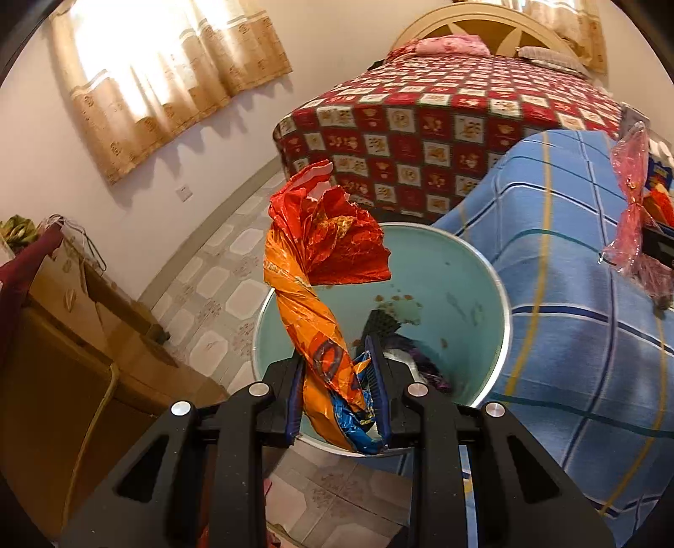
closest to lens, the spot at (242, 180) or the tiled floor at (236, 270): tiled floor at (236, 270)
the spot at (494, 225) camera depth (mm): 282
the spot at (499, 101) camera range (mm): 469
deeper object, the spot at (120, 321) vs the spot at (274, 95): spot at (274, 95)
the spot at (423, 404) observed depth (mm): 67
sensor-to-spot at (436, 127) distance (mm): 602
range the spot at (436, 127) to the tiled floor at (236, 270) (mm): 1109
